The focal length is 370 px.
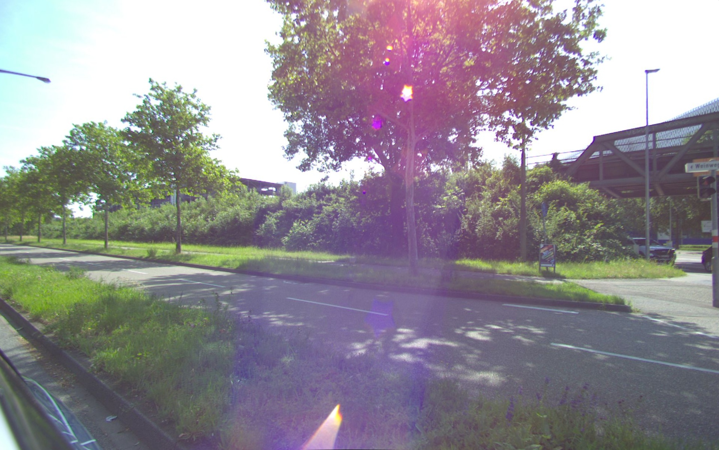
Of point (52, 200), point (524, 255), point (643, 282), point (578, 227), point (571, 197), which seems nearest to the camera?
point (643, 282)

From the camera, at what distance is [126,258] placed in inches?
987

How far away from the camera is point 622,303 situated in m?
8.49

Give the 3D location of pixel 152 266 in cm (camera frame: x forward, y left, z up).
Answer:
(2032, 1094, -225)

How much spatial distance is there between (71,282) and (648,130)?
30.7m

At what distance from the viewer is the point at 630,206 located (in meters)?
69.9

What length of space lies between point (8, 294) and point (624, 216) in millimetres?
26927

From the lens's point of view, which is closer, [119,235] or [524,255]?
[524,255]

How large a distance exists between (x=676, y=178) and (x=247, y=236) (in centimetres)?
3485

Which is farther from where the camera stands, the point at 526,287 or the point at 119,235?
the point at 119,235

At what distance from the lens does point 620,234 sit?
21437mm

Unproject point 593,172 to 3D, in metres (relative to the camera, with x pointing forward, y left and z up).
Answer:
(26.77, -17.19, 3.57)

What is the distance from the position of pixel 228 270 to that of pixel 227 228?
24326 millimetres

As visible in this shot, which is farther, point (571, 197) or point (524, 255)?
point (571, 197)

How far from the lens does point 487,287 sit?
10321 millimetres

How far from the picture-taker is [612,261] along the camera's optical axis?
1846 cm

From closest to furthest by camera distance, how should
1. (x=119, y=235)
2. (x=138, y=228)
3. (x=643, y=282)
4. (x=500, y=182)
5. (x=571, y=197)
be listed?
(x=643, y=282)
(x=571, y=197)
(x=500, y=182)
(x=138, y=228)
(x=119, y=235)

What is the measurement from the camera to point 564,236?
2005cm

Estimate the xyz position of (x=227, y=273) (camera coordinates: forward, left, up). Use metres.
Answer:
(16.87, 5.73, -2.18)

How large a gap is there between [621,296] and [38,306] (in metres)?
13.3

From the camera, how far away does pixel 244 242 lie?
38630 millimetres

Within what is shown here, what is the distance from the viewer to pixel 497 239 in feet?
68.1

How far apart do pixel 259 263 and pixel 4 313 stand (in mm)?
12232
